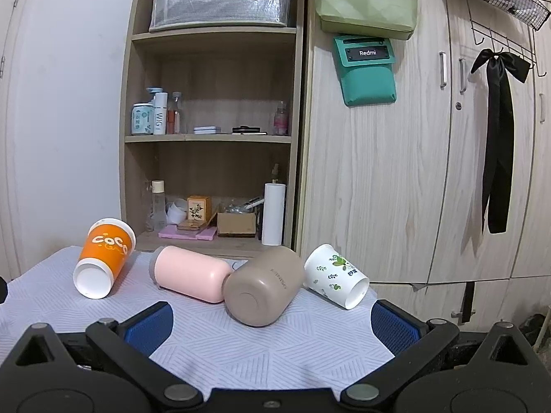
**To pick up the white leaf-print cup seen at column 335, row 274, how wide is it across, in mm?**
63 mm

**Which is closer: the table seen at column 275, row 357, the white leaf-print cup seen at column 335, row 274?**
the table

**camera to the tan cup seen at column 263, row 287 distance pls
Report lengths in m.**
0.337 m

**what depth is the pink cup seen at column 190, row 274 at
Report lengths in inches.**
15.8 in

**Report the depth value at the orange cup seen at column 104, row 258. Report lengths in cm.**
38.6 cm

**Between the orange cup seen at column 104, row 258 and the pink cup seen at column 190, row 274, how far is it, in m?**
0.130 m

